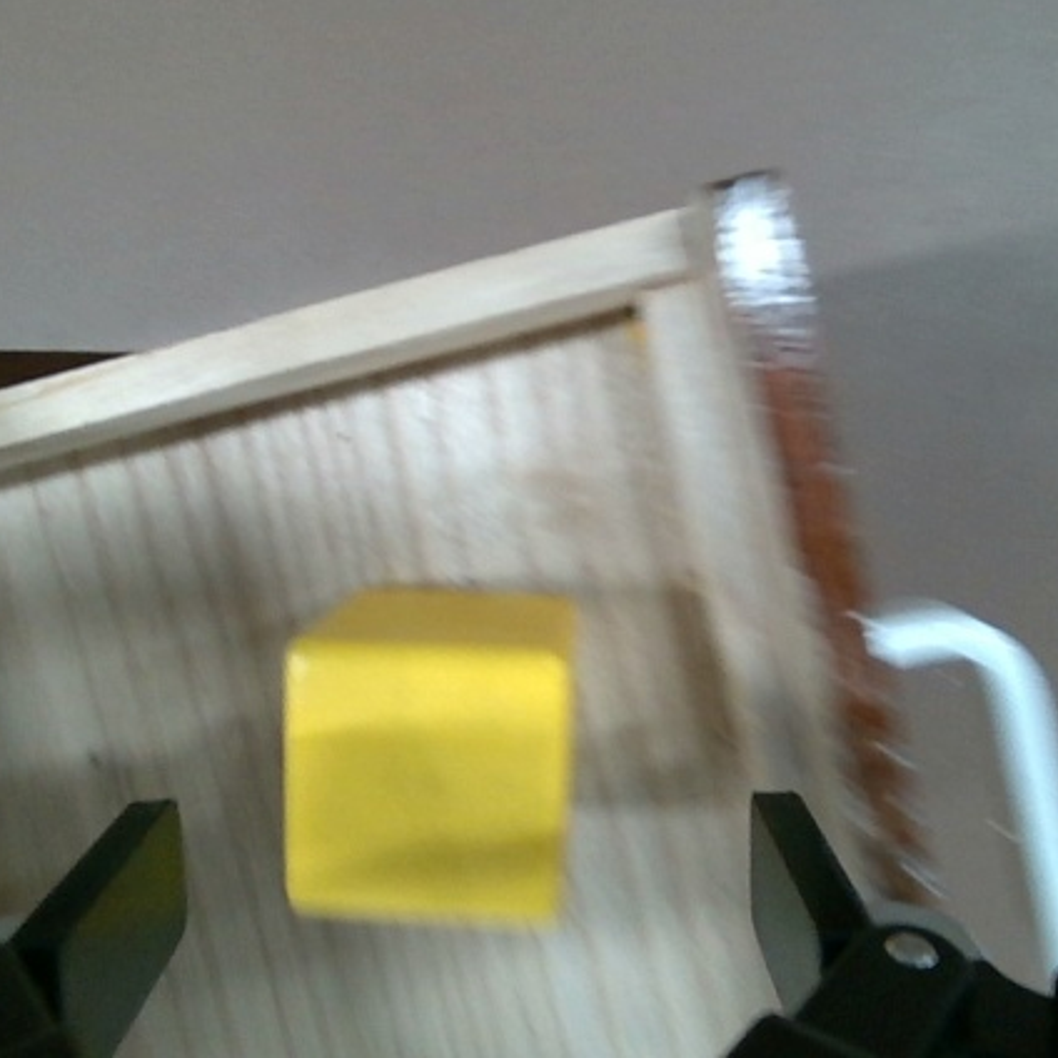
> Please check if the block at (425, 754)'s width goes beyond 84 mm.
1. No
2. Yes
1. No
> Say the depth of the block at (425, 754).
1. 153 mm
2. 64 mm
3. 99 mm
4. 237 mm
1. 153 mm
